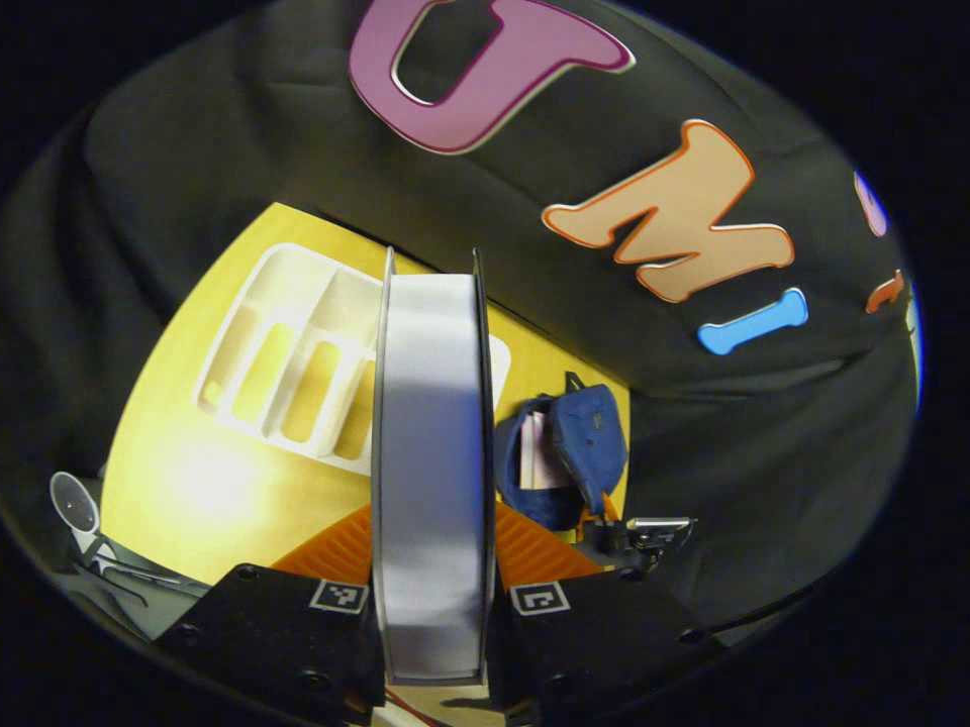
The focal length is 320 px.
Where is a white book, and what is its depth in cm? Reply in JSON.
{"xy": [431, 454], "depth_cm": 10.4}
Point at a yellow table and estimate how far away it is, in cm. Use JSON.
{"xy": [197, 485], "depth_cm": 35.3}
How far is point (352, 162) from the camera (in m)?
0.361
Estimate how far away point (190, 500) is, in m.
0.339
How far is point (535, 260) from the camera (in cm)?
48.3
